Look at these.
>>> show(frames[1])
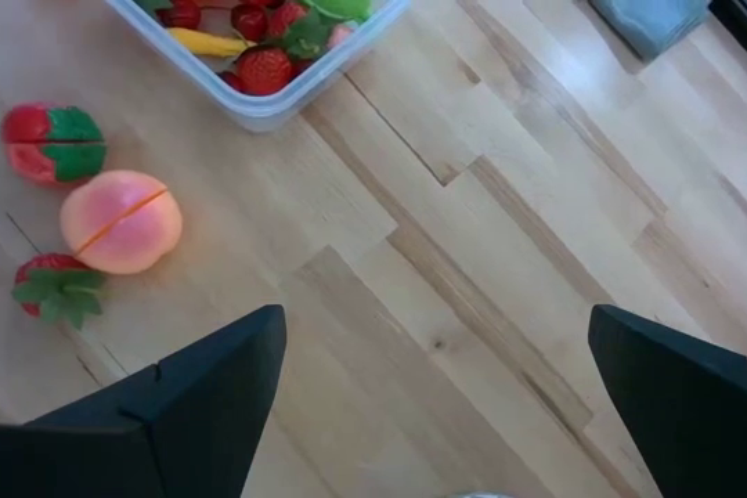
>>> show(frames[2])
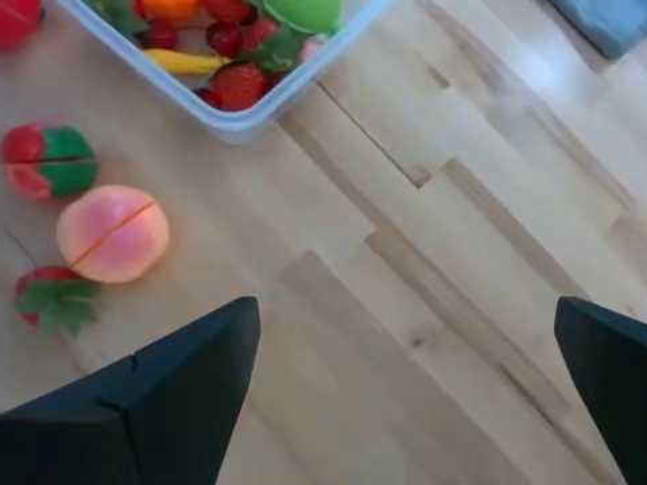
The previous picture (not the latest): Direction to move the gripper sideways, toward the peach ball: left.
